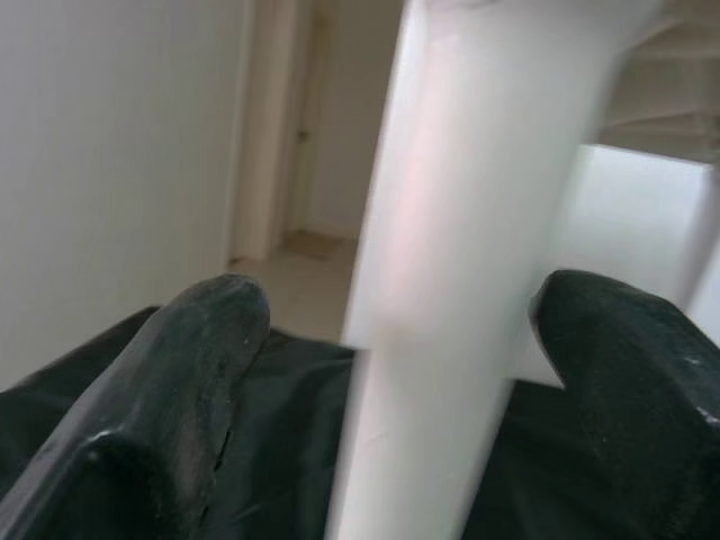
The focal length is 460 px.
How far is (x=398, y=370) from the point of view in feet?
0.365

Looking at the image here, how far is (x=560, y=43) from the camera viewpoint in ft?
0.252

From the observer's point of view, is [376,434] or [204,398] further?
[376,434]

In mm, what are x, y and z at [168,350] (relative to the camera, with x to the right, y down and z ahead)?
(-27, 11, 64)

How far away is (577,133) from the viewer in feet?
0.275

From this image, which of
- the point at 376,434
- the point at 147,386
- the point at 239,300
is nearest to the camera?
the point at 147,386

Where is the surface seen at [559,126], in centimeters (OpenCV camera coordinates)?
(3.6, -2.6, 8.3)

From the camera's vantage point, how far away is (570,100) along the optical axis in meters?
0.082

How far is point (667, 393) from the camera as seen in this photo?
0.060 meters

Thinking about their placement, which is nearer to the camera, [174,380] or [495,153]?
[174,380]

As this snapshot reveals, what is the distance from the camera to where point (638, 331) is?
67 millimetres

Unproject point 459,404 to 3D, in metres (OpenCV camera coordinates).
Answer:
(0.023, 0.033, 0.110)

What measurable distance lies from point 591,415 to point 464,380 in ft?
0.106

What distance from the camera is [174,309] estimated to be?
2.85 inches

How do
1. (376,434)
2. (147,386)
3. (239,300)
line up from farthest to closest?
1. (376,434)
2. (239,300)
3. (147,386)

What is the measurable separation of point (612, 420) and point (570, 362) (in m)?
0.014

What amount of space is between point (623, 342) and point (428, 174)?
0.158 ft

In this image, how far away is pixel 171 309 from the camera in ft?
0.238

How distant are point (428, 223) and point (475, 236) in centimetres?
1.0

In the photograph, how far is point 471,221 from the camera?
9.2cm

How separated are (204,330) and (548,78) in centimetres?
7.1
